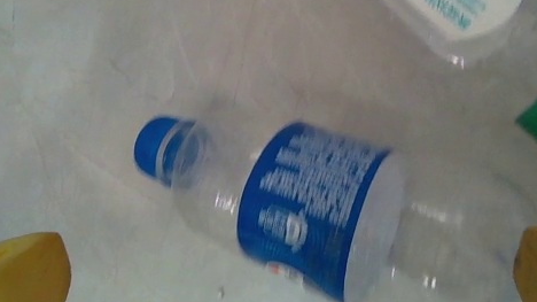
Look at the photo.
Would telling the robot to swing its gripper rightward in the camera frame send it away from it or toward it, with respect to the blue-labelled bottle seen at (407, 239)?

Toward it.

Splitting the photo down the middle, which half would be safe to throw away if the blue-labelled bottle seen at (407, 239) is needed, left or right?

Left.

